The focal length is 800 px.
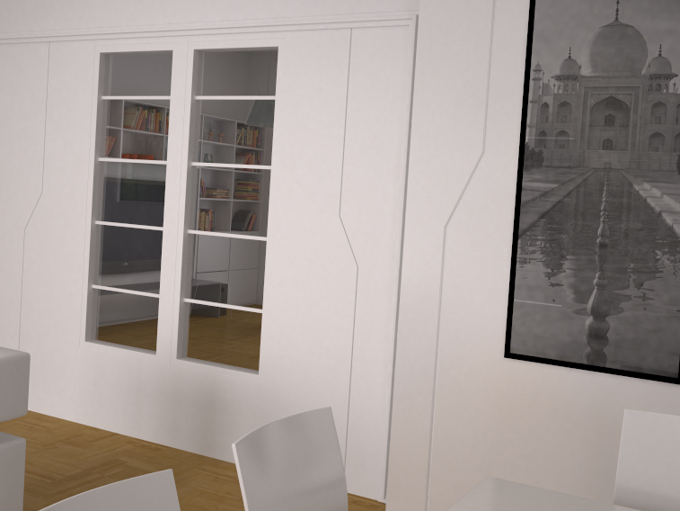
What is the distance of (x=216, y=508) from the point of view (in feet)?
13.1

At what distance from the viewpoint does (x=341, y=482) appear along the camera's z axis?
2399 mm

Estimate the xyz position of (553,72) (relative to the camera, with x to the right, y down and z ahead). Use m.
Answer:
(0.95, -0.81, 3.47)

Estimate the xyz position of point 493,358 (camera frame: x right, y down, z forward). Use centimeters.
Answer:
(71, 48, 367)

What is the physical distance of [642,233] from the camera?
3309 mm

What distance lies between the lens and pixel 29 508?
12.7 feet

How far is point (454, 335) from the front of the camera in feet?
12.4

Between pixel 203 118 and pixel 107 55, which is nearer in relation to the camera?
pixel 203 118

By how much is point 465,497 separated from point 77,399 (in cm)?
360

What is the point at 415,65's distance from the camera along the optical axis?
3981 mm

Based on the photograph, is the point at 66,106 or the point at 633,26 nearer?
the point at 633,26

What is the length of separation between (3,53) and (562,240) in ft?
13.4

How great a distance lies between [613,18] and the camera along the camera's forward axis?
10.9ft

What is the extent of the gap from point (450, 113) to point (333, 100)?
0.77m

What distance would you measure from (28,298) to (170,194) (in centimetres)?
141

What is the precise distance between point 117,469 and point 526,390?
7.56ft

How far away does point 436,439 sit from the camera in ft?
12.6

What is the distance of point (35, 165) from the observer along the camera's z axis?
540cm

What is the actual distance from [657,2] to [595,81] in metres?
0.40

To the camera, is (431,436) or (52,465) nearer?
(431,436)

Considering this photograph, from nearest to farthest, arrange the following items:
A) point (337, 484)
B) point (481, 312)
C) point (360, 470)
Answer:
point (337, 484) → point (481, 312) → point (360, 470)

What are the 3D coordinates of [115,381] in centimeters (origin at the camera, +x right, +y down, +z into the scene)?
(-140, 78, 509)

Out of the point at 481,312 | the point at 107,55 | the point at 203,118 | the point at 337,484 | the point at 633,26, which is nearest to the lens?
the point at 337,484
